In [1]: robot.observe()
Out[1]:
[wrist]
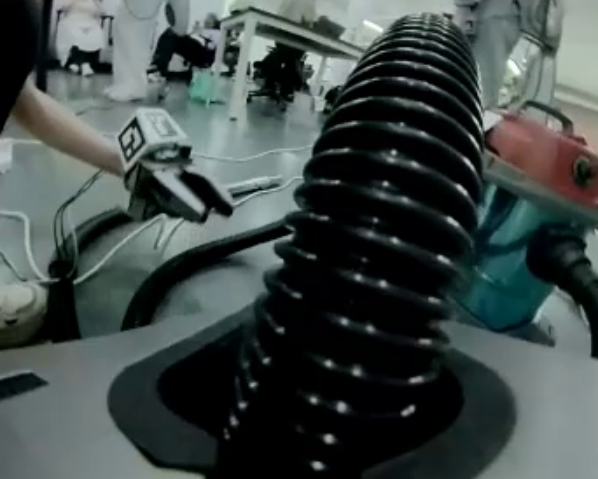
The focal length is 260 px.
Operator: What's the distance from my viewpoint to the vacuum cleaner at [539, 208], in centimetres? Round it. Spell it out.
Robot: Thirty-two centimetres
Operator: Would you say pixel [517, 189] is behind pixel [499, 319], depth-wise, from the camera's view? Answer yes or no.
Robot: No
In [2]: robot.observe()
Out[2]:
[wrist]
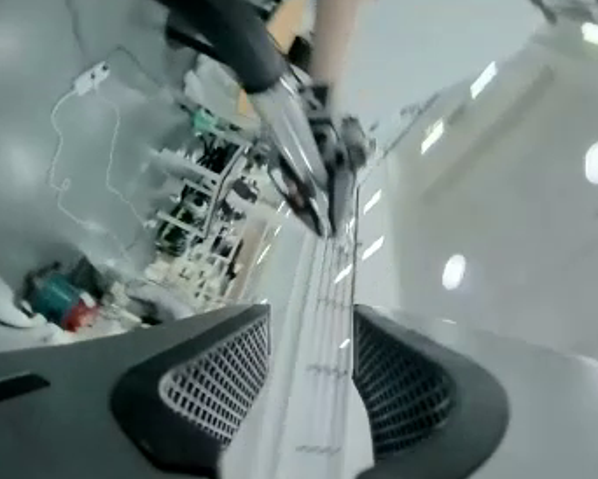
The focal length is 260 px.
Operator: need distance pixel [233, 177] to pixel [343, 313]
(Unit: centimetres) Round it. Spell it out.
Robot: Three hundred fifty-one centimetres
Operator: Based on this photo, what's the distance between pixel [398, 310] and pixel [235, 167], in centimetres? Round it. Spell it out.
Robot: Four hundred eighty-eight centimetres
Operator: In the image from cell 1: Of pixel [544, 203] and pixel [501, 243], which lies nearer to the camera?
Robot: Pixel [544, 203]
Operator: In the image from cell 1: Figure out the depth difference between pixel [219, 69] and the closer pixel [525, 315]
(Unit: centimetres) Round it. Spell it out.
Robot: One hundred five centimetres
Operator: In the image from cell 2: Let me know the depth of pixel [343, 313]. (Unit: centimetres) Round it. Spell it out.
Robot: Five hundred eighteen centimetres
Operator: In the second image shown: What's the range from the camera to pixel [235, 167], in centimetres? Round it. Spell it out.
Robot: Two hundred seventy-seven centimetres
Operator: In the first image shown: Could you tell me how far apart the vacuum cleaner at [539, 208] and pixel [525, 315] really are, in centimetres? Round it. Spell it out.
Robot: Twenty-one centimetres
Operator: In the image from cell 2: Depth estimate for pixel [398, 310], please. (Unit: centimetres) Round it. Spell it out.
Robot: Five hundred eighty-five centimetres
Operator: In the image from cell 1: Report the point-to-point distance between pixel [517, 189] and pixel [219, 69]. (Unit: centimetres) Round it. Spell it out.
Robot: One hundred seventy-seven centimetres
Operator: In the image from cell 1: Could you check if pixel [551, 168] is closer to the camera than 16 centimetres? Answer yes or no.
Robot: No
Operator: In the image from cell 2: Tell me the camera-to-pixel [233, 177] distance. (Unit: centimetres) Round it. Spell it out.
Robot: Two hundred ninety-two centimetres
